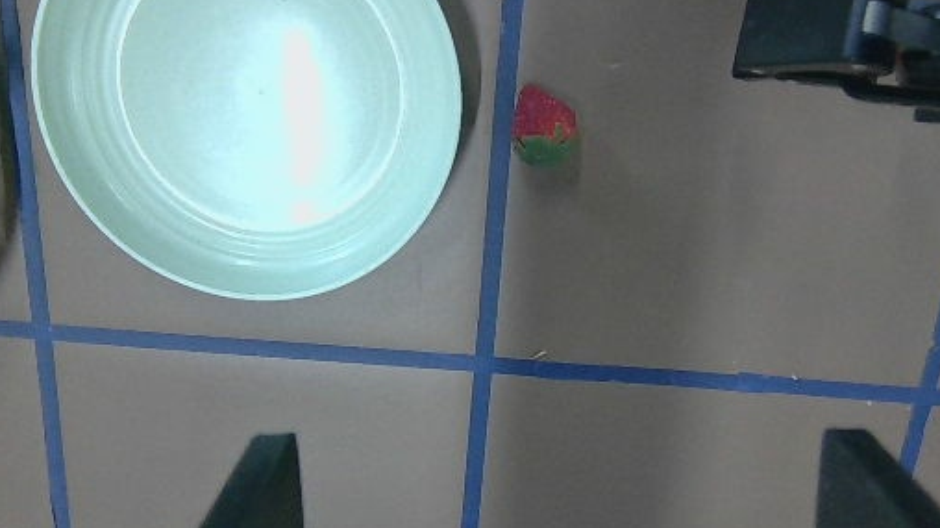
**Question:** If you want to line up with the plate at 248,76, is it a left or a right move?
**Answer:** left

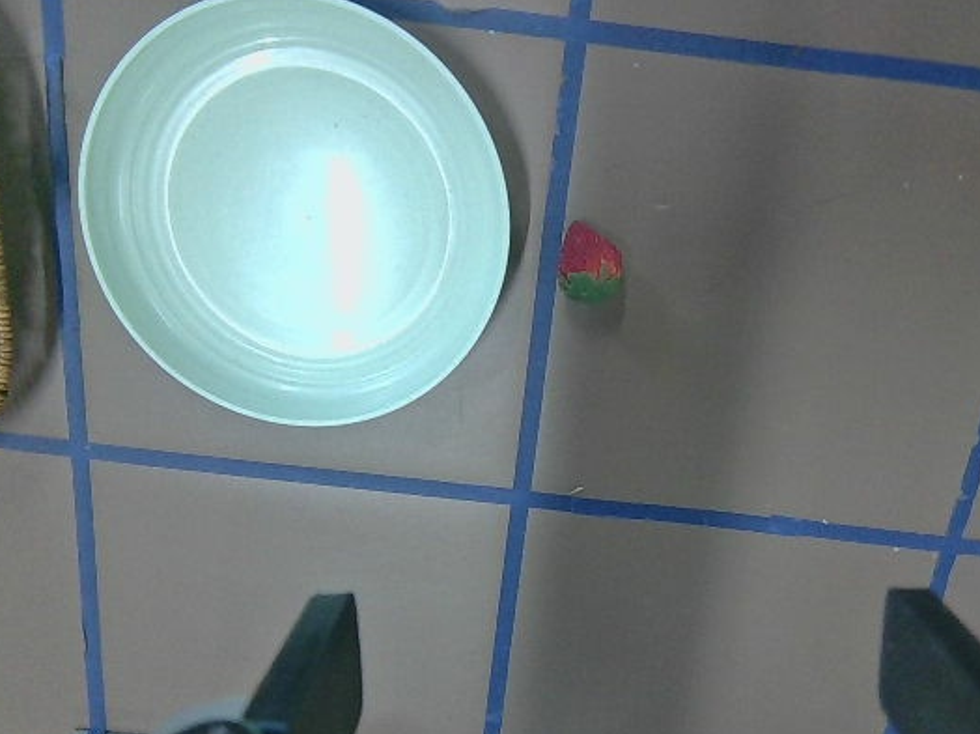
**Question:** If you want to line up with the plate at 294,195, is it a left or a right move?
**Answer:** left

